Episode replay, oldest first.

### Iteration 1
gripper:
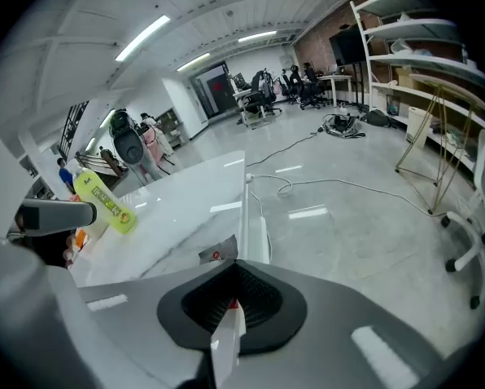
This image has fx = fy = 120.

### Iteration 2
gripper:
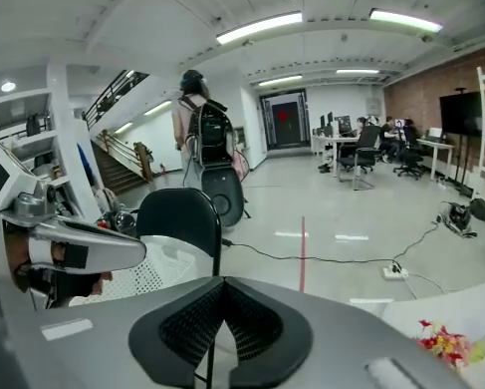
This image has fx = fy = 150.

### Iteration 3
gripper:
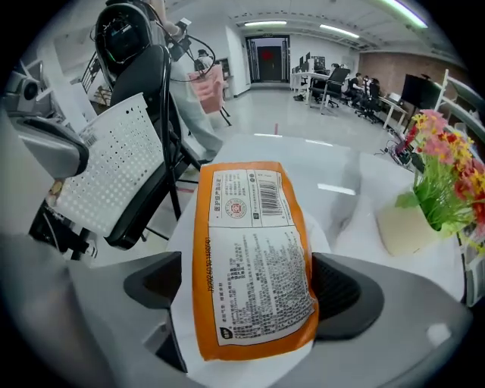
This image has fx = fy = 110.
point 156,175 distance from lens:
29.3cm
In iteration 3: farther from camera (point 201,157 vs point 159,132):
Point 201,157
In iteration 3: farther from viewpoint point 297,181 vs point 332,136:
Point 332,136
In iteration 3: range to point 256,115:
162.3cm
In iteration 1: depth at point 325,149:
101.1cm
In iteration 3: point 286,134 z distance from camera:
114.5cm
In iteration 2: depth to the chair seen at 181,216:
46.6cm
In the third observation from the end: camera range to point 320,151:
99.5cm
